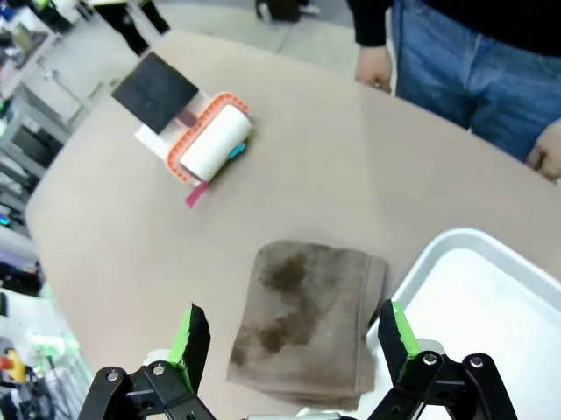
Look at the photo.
Q: What's the z-distance of the cloth at pixel (x=307, y=306) from the camera? No need to be exact.
A: ~0.31 metres.
Q: What's the z-distance of the tray at pixel (x=473, y=298) from the camera? No need to be exact.
A: ~0.28 metres.
Q: What's the z-distance of point (x=195, y=255) from the camera? No need to be exact.
A: ~0.41 metres.
